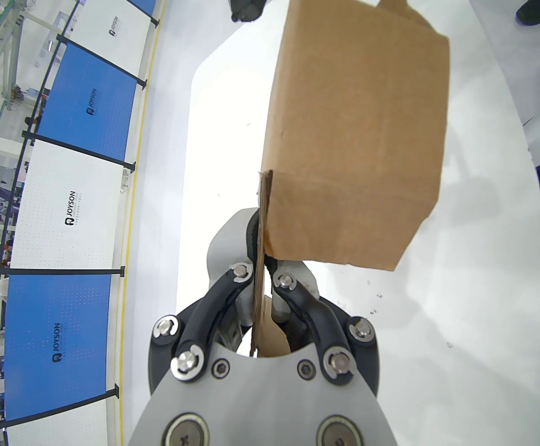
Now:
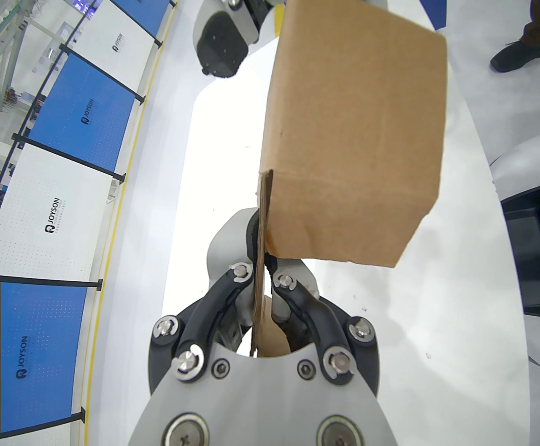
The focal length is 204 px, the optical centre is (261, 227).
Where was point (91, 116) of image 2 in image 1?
[95, 106]
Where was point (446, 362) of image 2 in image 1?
[468, 349]
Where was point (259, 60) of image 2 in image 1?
[258, 26]
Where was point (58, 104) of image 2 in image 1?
[63, 97]
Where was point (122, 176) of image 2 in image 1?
[132, 165]
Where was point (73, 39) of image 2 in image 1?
[70, 28]
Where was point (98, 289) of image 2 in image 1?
[122, 275]
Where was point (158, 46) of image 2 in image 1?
[155, 25]
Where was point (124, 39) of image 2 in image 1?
[120, 22]
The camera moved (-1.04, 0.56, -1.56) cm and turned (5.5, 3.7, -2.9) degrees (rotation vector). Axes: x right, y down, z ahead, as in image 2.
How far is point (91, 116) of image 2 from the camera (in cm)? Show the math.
In image 1: (95, 106)
Lens distortion: too large to triangulate
Depth ≈ 232.8 cm
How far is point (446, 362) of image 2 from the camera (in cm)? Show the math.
In image 1: (468, 349)
Lens distortion: too large to triangulate
Depth ≈ 19.2 cm
